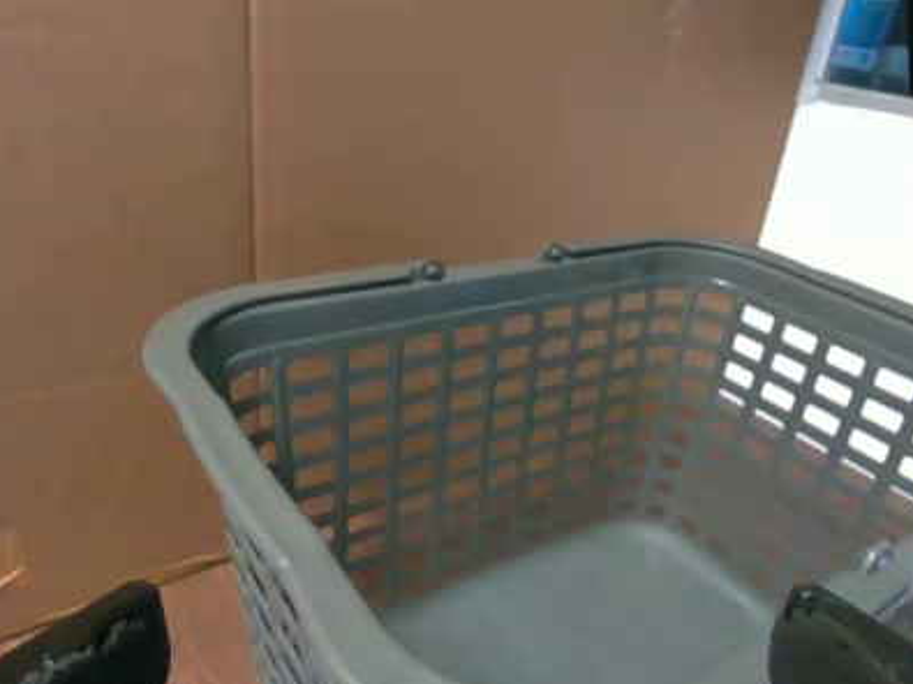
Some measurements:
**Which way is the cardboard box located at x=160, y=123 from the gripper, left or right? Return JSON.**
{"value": "left"}

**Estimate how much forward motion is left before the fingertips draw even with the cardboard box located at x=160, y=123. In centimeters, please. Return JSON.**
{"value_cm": 37.3}

